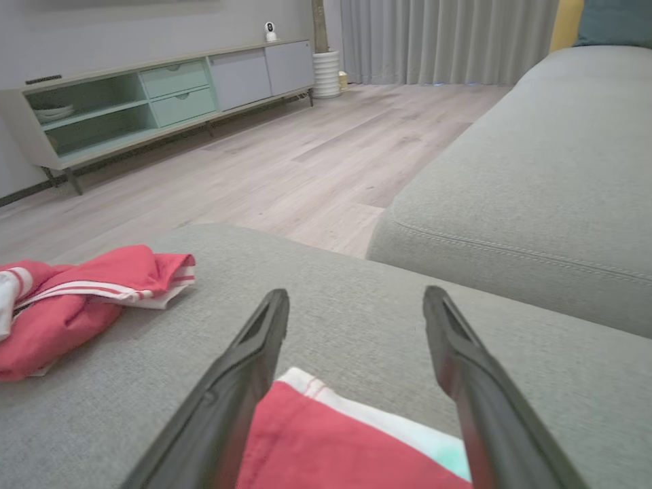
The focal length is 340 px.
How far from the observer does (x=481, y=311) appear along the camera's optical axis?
241mm

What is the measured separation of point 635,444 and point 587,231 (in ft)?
0.884

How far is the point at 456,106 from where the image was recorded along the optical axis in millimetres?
2425

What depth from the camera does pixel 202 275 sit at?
328 mm

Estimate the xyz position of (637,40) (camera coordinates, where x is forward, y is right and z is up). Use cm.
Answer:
(164.7, 163.1, 108.2)

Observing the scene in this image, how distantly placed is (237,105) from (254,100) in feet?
0.539

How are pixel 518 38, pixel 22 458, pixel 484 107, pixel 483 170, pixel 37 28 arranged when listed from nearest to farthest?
pixel 22 458
pixel 483 170
pixel 37 28
pixel 484 107
pixel 518 38

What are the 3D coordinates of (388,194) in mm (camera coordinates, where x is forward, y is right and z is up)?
(1311, 246, 194)

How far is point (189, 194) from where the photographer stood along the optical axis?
1.571 m

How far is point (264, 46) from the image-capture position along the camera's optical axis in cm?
247.2

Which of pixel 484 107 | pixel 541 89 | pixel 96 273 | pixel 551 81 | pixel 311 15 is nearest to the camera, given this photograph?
pixel 96 273

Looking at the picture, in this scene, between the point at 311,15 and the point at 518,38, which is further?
the point at 311,15

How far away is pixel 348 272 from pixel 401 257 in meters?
0.156

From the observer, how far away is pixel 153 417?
0.638ft

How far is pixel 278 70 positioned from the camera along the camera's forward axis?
8.639 feet

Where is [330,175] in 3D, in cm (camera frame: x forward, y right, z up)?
(155.3, 2.2, 31.1)

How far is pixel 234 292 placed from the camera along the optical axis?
11.65 inches

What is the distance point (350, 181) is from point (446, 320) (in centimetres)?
141.1

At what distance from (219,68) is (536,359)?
248.2cm

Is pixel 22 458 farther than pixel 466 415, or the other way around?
pixel 22 458

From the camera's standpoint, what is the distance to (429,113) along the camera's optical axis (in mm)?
2336

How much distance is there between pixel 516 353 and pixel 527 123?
59.6cm

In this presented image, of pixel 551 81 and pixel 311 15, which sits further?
pixel 311 15
